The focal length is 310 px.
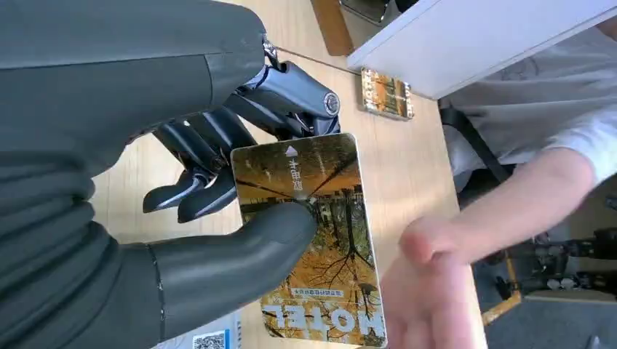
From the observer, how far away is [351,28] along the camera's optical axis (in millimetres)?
417

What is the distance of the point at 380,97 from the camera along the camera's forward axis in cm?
40.2

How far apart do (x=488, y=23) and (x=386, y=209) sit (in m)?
0.240

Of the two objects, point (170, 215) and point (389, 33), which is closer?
point (170, 215)

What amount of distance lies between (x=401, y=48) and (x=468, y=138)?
0.386 m

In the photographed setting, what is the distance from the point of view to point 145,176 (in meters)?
0.230

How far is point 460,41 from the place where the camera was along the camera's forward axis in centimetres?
36.9

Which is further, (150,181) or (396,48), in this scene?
(396,48)

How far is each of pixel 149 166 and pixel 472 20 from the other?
355 mm

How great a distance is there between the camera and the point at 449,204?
1.561 ft

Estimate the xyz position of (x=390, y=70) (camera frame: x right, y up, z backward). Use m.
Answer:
(0.102, 0.141, -0.415)

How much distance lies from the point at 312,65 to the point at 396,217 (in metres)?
0.210

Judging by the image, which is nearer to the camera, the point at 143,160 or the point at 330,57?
the point at 143,160

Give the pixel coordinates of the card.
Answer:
(313, 233)

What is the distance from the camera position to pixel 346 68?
39.7 cm

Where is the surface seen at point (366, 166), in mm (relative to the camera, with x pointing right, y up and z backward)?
(63, 12, -377)

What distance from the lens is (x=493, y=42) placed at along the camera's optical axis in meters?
0.375

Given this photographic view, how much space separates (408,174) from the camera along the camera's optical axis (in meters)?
0.427
